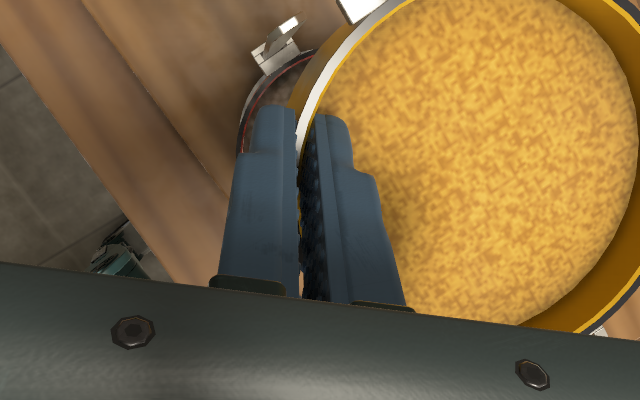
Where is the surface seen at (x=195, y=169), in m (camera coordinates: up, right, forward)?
(0.024, -0.099, 0.404)

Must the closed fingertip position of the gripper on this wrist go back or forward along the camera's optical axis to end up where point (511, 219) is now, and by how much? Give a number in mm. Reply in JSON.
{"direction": "forward", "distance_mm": 23}

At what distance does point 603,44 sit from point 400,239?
0.300ft

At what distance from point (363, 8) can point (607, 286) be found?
0.13m

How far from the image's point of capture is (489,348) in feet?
0.23

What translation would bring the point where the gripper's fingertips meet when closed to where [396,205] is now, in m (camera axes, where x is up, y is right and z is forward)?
(-0.020, 0.032, 0.016)

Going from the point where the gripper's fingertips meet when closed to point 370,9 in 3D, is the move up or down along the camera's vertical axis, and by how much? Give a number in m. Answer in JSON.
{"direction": "up", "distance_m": 0.035}

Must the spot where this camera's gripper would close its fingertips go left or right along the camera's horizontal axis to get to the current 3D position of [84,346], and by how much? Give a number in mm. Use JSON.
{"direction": "left", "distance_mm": 19}

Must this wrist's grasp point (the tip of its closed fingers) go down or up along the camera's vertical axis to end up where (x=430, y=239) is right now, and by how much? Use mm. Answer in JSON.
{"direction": "down", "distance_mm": 31}

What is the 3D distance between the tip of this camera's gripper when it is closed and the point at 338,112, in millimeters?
17

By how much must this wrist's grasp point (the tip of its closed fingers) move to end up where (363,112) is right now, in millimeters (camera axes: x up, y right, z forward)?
(9, 20, 7)

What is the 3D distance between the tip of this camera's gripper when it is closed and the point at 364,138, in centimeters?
2.3

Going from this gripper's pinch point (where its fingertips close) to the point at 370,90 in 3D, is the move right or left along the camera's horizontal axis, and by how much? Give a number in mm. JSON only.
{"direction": "right", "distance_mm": 22}

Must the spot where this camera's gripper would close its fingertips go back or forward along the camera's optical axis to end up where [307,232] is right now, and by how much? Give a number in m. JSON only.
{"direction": "back", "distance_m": 0.033}

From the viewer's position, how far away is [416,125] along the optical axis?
0.16 meters

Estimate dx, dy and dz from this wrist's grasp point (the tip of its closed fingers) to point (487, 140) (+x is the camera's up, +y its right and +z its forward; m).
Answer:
(0.001, 0.062, 0.015)

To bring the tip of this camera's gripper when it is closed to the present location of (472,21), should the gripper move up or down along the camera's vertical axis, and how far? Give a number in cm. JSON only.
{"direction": "up", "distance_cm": 3.7}

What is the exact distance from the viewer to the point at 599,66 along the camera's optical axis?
6.56 inches

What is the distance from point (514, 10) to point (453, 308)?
10.1 centimetres

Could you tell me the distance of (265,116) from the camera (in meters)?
0.14
